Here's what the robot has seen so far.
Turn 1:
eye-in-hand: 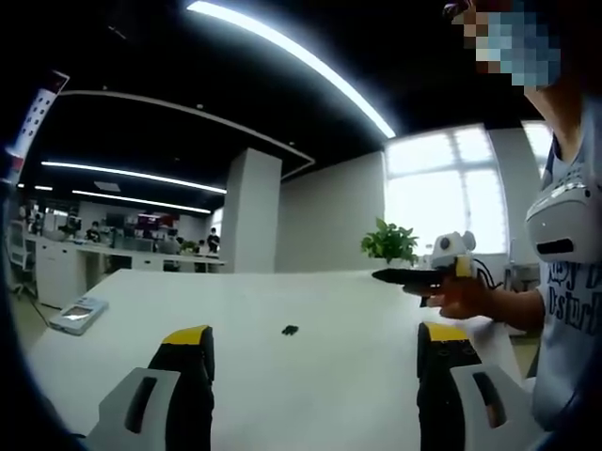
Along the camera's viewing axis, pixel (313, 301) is 19.2 inches out.
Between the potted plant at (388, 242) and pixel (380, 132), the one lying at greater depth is pixel (380, 132).
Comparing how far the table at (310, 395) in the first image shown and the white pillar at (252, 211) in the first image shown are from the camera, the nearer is the table.
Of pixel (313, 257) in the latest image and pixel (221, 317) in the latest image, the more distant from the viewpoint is pixel (313, 257) in the latest image.
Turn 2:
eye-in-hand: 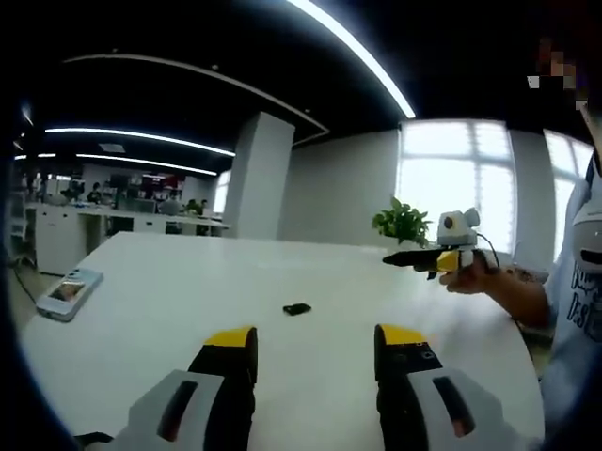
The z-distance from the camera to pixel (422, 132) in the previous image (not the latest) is 78.6 inches.
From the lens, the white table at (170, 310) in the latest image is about 6.8 inches away.
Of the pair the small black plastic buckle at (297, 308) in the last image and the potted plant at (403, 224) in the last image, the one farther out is the potted plant.
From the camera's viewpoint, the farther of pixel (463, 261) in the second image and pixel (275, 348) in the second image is pixel (463, 261) in the second image.
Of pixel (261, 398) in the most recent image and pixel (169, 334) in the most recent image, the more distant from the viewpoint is pixel (169, 334) in the most recent image.
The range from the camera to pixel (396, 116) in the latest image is 89.1 inches.
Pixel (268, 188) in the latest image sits 104.7 inches from the camera.
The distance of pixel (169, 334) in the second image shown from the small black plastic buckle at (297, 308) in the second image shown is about 6.6 inches.
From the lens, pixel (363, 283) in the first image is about 31.5 inches away.
